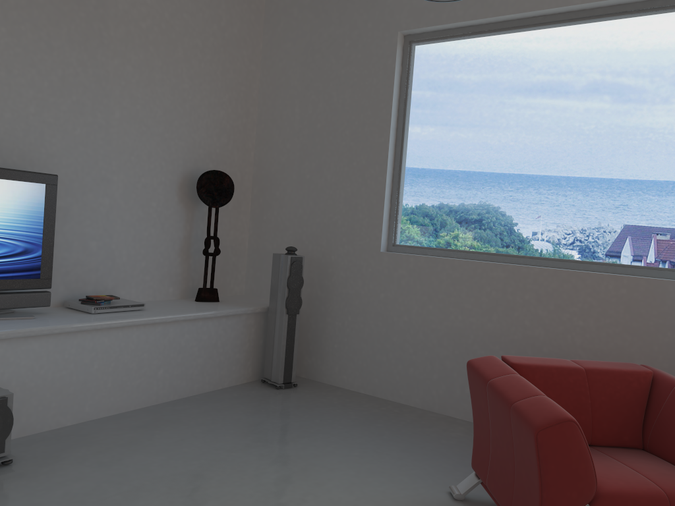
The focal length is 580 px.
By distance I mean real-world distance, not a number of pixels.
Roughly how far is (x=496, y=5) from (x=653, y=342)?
2594 mm

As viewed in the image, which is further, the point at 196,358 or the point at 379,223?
the point at 379,223

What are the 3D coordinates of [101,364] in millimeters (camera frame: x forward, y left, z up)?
(3811, 1536, -724)

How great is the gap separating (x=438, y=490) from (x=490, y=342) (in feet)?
4.69

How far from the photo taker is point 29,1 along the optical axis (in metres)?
3.83

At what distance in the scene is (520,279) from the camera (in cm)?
416

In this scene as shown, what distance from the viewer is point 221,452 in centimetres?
342

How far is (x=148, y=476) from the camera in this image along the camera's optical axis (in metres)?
3.03

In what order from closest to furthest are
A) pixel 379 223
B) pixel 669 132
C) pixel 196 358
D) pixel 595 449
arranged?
pixel 595 449, pixel 669 132, pixel 196 358, pixel 379 223

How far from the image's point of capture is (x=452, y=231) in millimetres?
4604

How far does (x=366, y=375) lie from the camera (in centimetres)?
490

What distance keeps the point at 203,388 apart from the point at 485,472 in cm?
243

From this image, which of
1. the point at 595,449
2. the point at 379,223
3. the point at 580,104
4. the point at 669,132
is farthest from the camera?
the point at 379,223

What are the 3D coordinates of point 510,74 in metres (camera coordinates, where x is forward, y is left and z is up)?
(4.36, -1.29, 1.33)

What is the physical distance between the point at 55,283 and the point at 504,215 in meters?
3.29

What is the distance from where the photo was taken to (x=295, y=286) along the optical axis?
483 cm

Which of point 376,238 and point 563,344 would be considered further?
point 376,238

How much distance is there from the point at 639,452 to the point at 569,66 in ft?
8.54

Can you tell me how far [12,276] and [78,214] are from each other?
0.74m

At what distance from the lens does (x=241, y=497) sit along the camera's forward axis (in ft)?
9.46

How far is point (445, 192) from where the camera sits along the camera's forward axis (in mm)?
4642

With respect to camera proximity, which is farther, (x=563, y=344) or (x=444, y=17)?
(x=444, y=17)

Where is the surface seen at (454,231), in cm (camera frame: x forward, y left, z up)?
(460, -92, 17)
